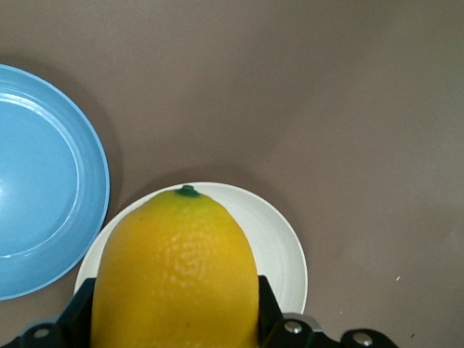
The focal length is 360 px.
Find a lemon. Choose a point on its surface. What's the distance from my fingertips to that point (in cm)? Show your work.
Where the fingertips would meet: at (175, 290), depth: about 16.4 cm
Lemon: at (175, 306), depth: about 11.1 cm
Forward = object depth - fingertip depth = 11.1 - 16.4 = -5.3 cm
Right of the fingertips: about 0.3 cm
Down from the fingertips: about -1.4 cm
Straight-line distance = sqrt(forward^2 + right^2 + down^2) = sqrt((-5.3)^2 + 0.3^2 + (-1.4)^2) = 5.5 cm
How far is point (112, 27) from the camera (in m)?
0.310
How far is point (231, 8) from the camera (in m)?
0.328
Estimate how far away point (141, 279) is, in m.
0.116
